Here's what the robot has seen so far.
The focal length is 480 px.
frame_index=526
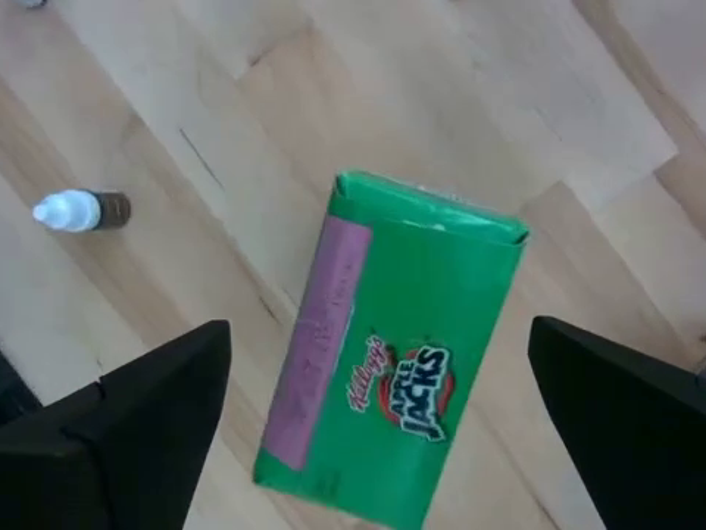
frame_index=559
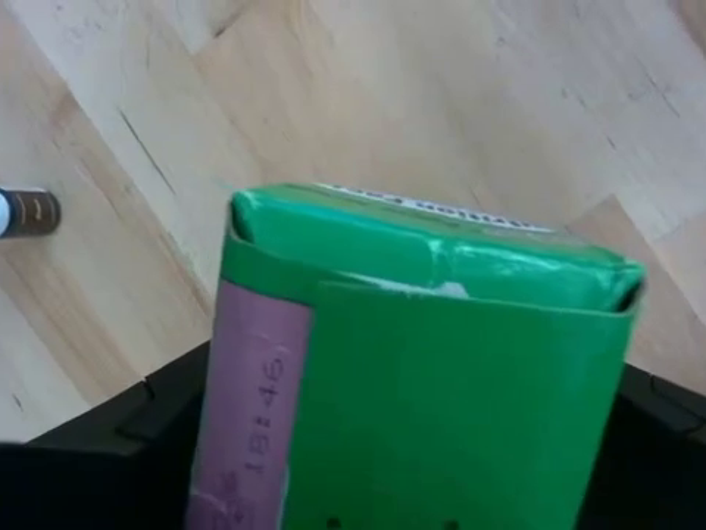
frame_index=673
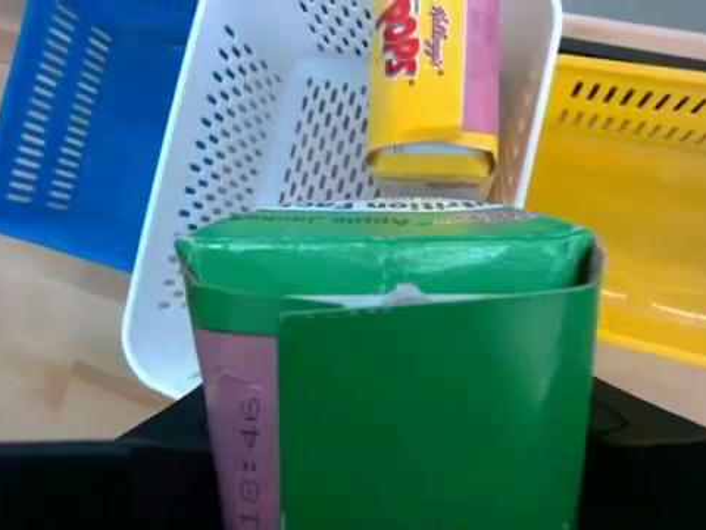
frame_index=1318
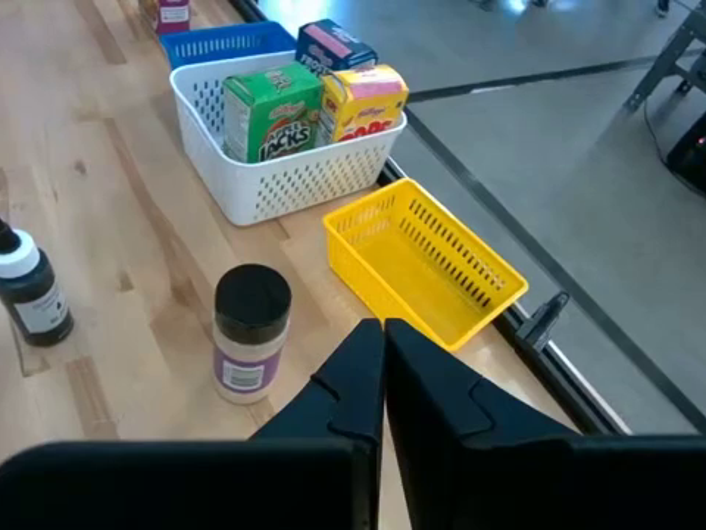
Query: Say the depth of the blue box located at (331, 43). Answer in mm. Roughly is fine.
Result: About 440 millimeters.
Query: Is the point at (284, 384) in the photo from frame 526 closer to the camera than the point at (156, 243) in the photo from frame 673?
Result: Yes.
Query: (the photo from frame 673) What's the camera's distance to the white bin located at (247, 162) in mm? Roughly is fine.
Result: About 258 millimeters.
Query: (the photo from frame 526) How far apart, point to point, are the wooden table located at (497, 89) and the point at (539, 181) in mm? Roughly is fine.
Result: About 43 millimeters.
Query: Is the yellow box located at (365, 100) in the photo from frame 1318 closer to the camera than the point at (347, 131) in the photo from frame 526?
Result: No.
